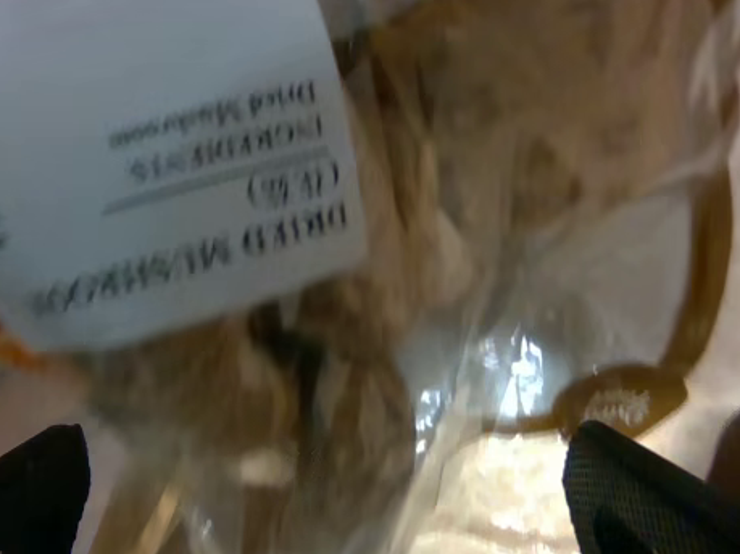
Q1. Which is closest to the camera between the surface at (442, 530) and the surface at (663, 514)?
A1. The surface at (663, 514)

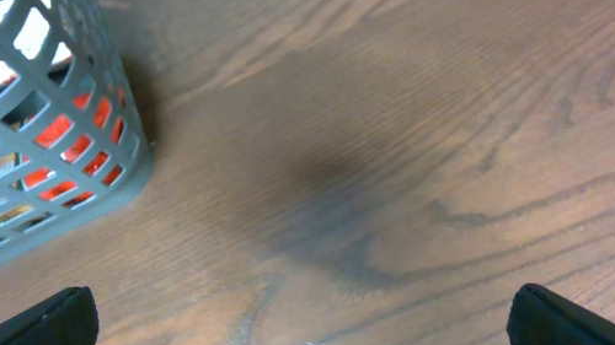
Q2. Which is closest to the camera between the surface at (456, 166) and the surface at (208, 16)?
A2. The surface at (456, 166)

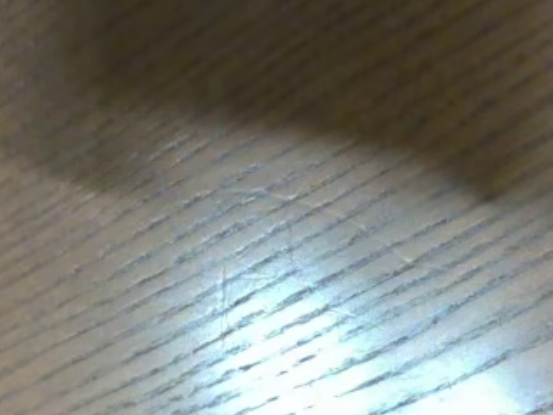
Q3. Which is closest to the camera between the surface at (536, 32) and the surface at (58, 314)?
A3. The surface at (536, 32)

